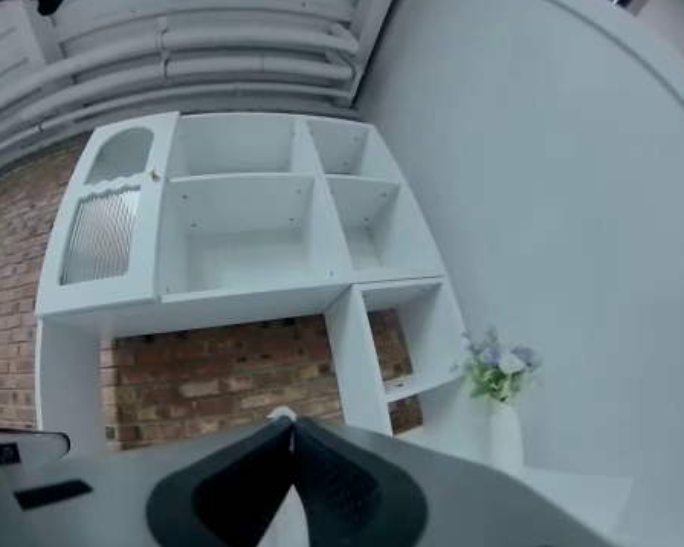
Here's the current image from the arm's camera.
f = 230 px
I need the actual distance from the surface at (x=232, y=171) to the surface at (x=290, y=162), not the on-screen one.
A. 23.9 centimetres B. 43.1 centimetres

A. 23.9 centimetres

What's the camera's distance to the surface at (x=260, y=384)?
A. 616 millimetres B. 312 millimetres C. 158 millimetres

A. 616 millimetres

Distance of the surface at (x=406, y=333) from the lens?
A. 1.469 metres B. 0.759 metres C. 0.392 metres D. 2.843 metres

B. 0.759 metres

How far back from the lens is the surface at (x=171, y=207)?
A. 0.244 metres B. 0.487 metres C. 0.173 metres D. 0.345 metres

B. 0.487 metres

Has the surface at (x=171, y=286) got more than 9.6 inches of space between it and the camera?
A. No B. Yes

B. Yes

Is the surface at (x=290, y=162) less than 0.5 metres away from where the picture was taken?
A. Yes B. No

B. No

